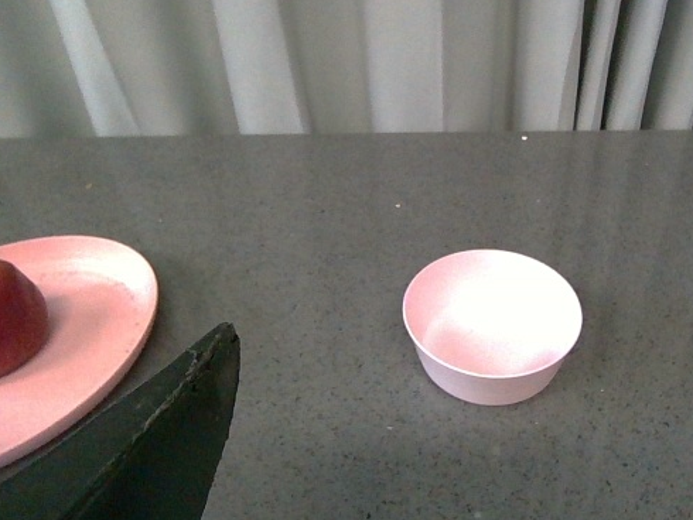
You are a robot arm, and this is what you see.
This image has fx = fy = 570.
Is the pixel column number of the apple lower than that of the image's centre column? Yes
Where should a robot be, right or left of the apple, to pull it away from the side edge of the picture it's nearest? Right
